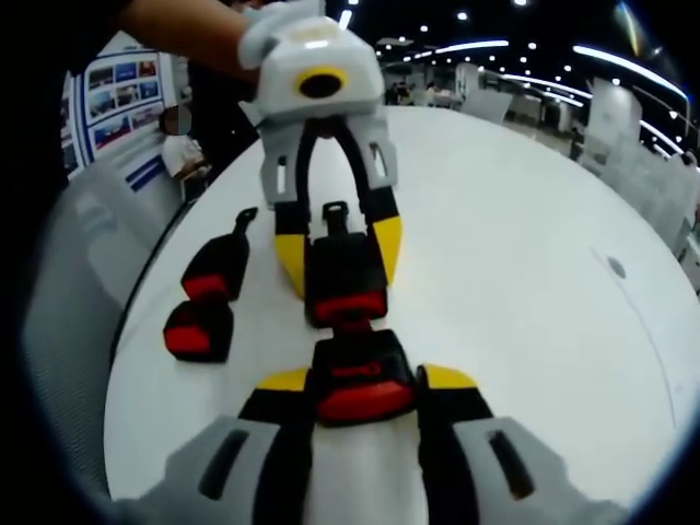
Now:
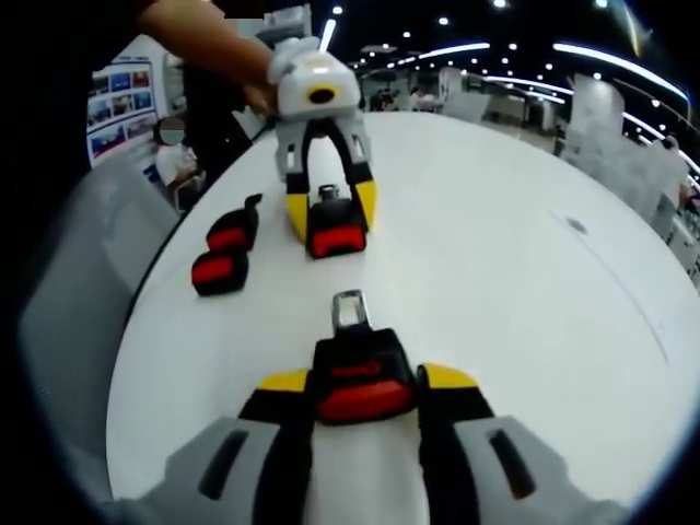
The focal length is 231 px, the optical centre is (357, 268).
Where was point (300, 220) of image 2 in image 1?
[295, 271]
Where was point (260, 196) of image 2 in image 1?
[255, 211]
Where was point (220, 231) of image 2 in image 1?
[195, 276]
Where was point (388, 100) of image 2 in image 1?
[404, 93]
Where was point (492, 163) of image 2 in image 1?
[525, 177]
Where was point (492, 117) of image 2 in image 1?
[508, 116]
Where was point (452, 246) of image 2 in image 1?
[492, 311]
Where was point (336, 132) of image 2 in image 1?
[347, 138]
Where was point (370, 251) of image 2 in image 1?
[388, 317]
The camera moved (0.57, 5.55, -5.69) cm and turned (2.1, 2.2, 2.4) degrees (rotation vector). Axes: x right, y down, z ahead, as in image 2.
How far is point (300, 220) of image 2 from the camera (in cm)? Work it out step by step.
Same point in image 1: (295, 271)
Lens distortion: small
Corrected for the turn = (295, 271) rotated by (-2.1, -2.2, -2.4) degrees = (286, 282)
Shift in y = 282 − 220 = 62 px
Pixels from centre = 282 − 268 = 14 px
Depth = (focal length × move down − pixels from centre × move ahead) ÷ shift = (231 × 5.55 − 14 × (-5.69)) ÷ 62 = (1282.05 − (-79.66)) ÷ 62 = 1361.71 ÷ 62 = 22.0 cm
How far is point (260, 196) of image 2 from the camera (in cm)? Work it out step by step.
Same point in image 1: (255, 211)
Lens distortion: too large to triangulate
Depth ≈ 32.8 cm
